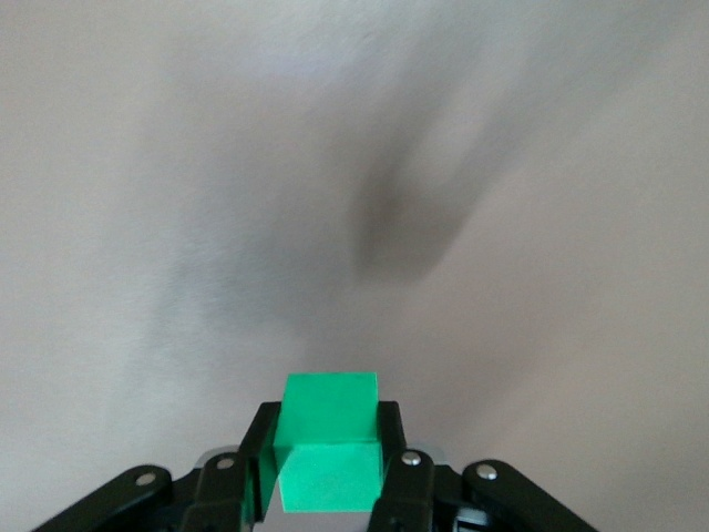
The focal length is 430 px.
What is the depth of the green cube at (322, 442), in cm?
13.7
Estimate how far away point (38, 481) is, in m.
0.292
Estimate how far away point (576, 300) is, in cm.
24.4
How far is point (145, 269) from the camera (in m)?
0.223
